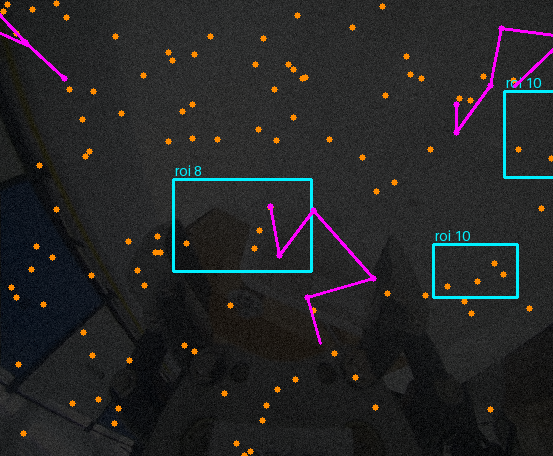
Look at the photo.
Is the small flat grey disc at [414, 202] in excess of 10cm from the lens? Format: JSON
{"answer": true}
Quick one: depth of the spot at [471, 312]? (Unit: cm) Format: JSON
{"answer_cm": 25.4}
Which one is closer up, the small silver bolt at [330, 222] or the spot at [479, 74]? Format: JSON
{"answer": "spot at [479, 74]"}
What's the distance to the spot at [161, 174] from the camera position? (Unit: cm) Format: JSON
{"answer_cm": 29.4}
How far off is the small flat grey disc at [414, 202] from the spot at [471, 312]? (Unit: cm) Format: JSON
{"answer_cm": 19.0}
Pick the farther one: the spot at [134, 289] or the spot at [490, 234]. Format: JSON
{"answer": "spot at [490, 234]"}
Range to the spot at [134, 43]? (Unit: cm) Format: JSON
{"answer_cm": 19.5}
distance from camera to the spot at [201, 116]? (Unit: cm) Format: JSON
{"answer_cm": 22.5}
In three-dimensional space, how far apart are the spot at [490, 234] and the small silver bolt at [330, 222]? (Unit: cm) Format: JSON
{"answer_cm": 15.9}
